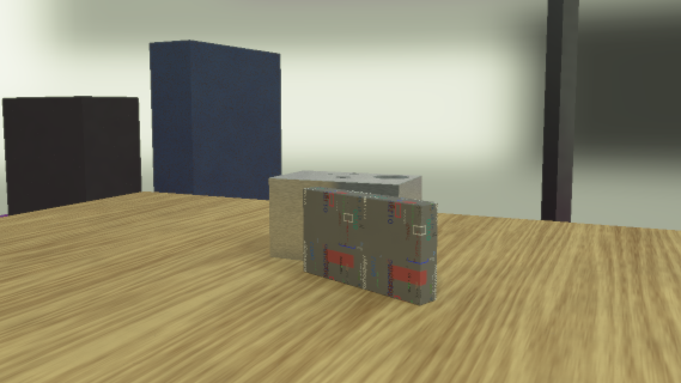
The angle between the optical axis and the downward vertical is 82 deg.
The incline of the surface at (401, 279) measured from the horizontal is 90 deg.
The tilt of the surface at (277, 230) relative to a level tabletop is 90 deg.
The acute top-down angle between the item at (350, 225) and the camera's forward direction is 45 deg.
